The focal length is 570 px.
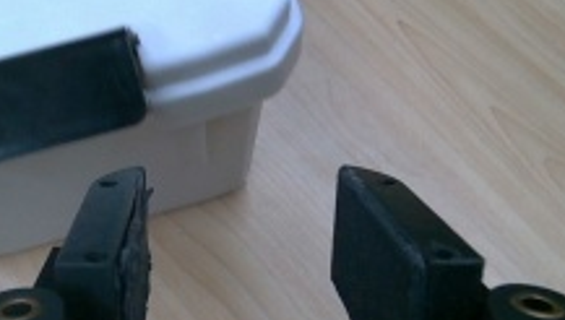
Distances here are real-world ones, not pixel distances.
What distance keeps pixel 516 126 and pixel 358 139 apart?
0.290ft

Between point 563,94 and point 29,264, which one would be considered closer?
point 29,264

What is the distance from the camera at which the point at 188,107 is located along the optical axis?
186mm

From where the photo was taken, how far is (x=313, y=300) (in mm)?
286

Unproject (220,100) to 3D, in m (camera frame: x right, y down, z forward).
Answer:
(-0.021, -0.020, 0.189)

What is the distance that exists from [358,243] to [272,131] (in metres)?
0.232

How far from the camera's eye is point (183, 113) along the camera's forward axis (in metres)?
0.188

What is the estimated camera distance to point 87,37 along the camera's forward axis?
0.156 metres

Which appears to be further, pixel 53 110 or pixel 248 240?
pixel 248 240

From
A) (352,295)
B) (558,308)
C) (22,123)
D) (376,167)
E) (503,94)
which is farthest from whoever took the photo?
(503,94)

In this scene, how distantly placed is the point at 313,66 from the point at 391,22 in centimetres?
5.8

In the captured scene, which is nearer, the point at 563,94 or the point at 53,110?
the point at 53,110

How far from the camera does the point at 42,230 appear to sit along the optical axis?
256 mm

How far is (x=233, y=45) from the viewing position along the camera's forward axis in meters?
0.175

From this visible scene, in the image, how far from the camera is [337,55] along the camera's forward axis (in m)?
0.349

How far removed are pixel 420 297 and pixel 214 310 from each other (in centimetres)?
21.7

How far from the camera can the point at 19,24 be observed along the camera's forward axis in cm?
16.6

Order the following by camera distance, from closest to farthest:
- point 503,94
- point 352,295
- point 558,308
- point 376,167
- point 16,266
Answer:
point 558,308
point 352,295
point 16,266
point 376,167
point 503,94

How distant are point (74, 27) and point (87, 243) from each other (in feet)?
0.372

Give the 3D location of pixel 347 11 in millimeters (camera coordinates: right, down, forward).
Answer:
(39, -92, 362)

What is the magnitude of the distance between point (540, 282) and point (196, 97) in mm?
211

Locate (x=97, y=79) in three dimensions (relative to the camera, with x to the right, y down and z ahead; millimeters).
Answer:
(-52, -23, 154)

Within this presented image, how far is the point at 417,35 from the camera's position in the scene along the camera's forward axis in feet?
1.177
